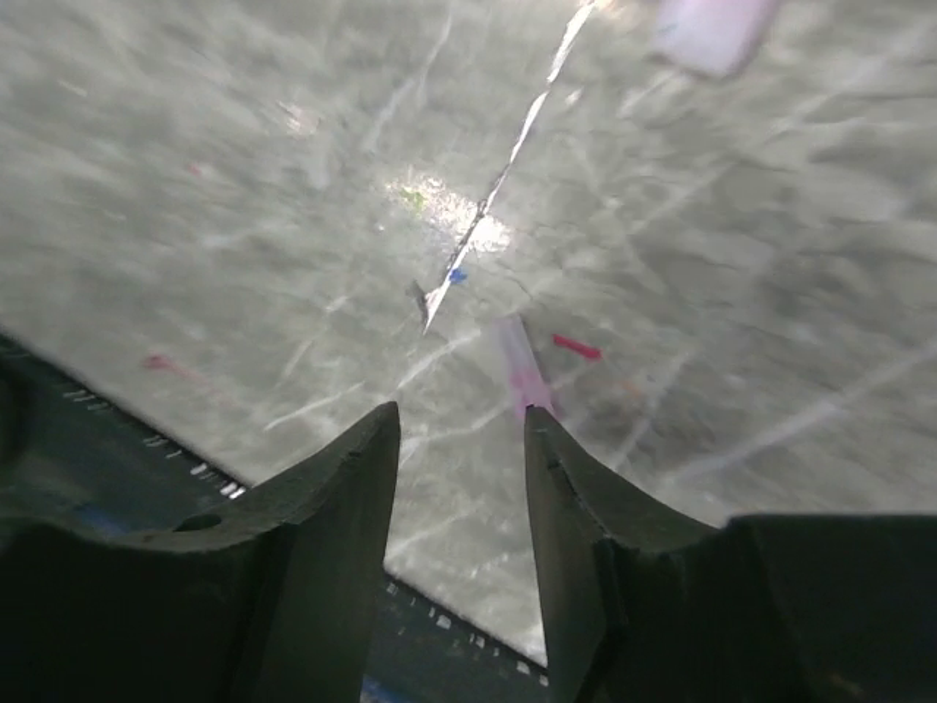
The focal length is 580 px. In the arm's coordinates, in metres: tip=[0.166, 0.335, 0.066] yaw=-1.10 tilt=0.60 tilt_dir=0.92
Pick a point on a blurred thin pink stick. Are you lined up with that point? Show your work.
Blurred thin pink stick: pixel (520, 374)
Going straight down, the gripper lands at: (507, 356)
Gap right in the picture ≈ 0.005 m
Gap up in the picture ≈ -0.006 m
Picture right, in the arm's axes = (cos(yaw), sin(yaw)) = (cos(-1.10), sin(-1.10)) = (0.454, -0.891)
Picture up, in the arm's axes = (-sin(yaw), cos(yaw)) = (0.891, 0.454)
Move = gap right × picture right + gap up × picture up = 0.005 × (0.454, -0.891) + (-0.006) × (0.891, 0.454) = (-0.003, -0.007) m
Target = tip + move = (0.166, 0.335) + (-0.003, -0.007) = (0.163, 0.328) m
Length of the move = √((-0.003)² + (-0.007)²) = 0.008 m
Lined up (within 0.02 m)? 0.008 < 0.02, so yes
